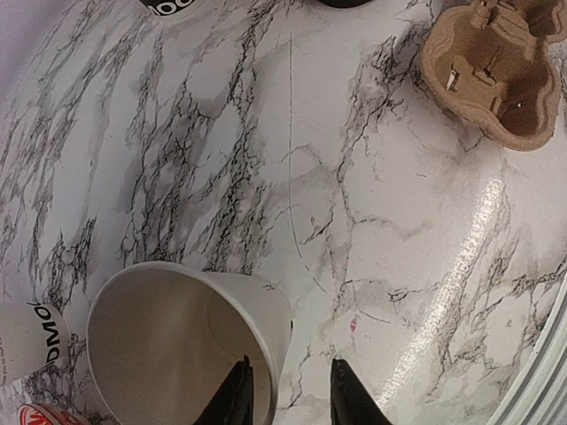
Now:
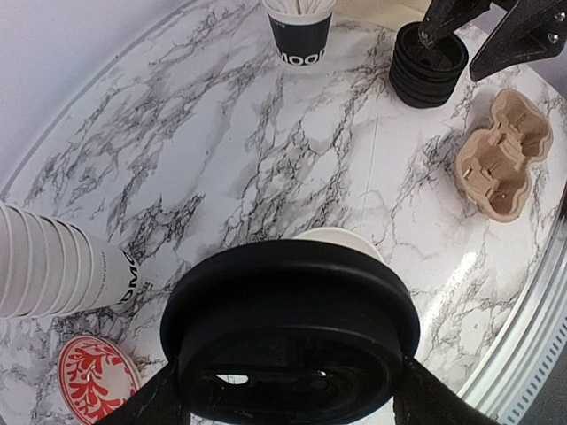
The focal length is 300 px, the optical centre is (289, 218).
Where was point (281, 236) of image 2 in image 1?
[183, 251]
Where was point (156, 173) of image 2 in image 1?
[53, 205]
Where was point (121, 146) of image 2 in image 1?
[24, 184]
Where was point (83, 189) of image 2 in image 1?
[7, 241]
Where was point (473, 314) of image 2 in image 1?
[503, 306]
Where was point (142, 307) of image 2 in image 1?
[76, 361]
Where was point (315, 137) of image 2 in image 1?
[206, 96]
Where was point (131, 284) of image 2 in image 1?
[50, 342]
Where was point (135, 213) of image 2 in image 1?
[45, 257]
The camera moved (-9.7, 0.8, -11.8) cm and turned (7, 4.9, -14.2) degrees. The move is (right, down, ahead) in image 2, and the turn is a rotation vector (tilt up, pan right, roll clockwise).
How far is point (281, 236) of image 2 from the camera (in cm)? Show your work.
In image 1: (183, 251)
Lens distortion: small
With the camera's turn undone = (183, 251) rotated by (-7, -4.9, 14.2) degrees = (142, 258)
Disparity in x = 142 − 281 = -139 px
Pixels from centre = 142 − 289 = -147 px
Depth = (focal length × move right − pixels from centre × move ahead) ÷ disparity = (300 × (-9.7) − (-147) × (-11.8)) ÷ (-139) = (-2910 − 1734.6) ÷ (-139) = -4644.6 ÷ (-139) = 33.4 cm
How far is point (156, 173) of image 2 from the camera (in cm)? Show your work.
In image 1: (53, 205)
Lens distortion: too large to triangulate
Depth ≈ 35.2 cm
